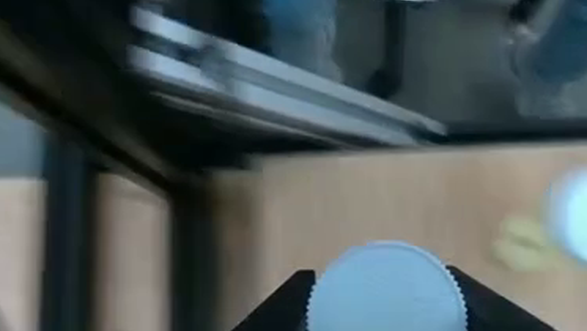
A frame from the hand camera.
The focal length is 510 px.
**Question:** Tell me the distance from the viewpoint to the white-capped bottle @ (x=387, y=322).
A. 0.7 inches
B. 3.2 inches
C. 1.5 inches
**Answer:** B. 3.2 inches

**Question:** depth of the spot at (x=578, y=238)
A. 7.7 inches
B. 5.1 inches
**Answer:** B. 5.1 inches

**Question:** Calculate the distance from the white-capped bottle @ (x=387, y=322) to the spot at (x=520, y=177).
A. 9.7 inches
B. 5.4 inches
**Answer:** B. 5.4 inches

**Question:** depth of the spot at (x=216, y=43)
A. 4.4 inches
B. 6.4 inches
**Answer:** B. 6.4 inches

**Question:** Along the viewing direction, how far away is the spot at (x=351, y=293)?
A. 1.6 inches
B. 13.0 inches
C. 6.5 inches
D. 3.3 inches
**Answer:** D. 3.3 inches

